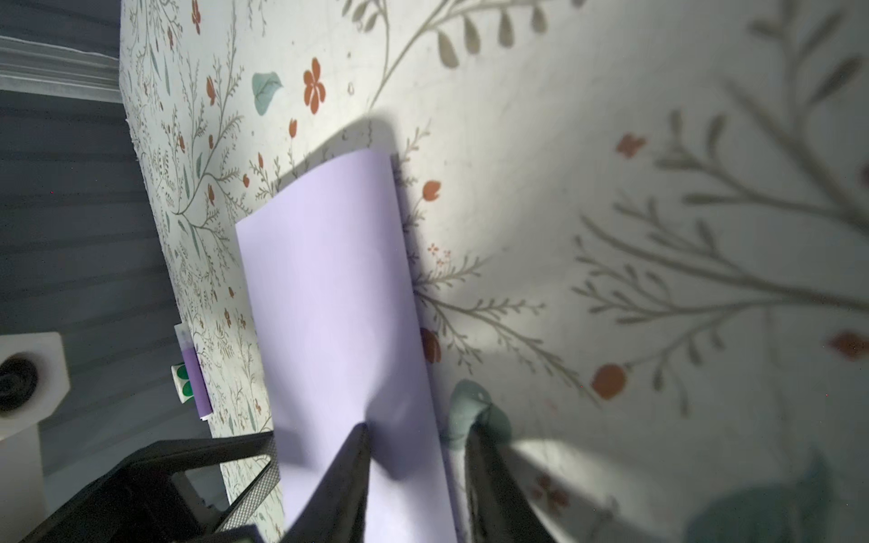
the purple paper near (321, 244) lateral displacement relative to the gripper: Left: 0.035 m
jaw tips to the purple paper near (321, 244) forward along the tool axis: 0.033 m
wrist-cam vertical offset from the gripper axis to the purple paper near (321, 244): Up: 0.048 m
